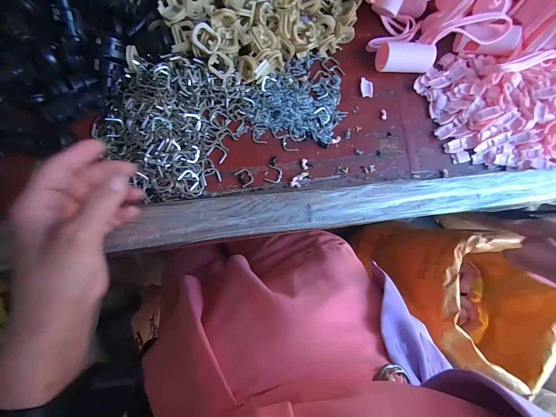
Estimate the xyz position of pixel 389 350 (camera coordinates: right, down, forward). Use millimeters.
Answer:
(106, 136, 247)

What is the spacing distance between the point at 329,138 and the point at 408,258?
48.5 cm

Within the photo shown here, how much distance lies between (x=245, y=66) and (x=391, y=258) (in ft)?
1.995

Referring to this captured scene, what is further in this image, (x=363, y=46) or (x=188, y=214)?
(x=363, y=46)

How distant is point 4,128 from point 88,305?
0.193 meters

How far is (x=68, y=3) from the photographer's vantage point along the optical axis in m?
0.255

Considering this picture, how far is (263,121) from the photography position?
0.961ft

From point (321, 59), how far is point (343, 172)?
14.3 centimetres

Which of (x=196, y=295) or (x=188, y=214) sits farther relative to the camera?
(x=196, y=295)

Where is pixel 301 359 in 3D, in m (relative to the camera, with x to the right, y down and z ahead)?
(0.021, 0.134, 0.231)

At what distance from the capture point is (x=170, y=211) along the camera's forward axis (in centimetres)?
25.4

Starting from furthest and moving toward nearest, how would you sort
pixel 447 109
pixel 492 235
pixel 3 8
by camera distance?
pixel 492 235 → pixel 447 109 → pixel 3 8

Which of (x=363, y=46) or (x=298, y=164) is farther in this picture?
(x=363, y=46)

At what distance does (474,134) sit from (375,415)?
13.07 inches

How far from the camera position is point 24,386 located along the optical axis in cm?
15.7

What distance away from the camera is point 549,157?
32.4 centimetres

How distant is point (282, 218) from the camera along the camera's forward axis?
0.270 m

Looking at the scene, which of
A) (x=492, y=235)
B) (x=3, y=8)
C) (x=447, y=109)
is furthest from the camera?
(x=492, y=235)

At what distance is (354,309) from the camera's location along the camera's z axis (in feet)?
0.898

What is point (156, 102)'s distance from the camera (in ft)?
0.847

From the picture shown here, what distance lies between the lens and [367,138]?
1.029 ft

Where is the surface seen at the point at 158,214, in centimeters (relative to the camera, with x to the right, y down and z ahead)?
(-11.7, 0.5, 25.3)

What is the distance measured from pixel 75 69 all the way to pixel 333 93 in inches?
10.55
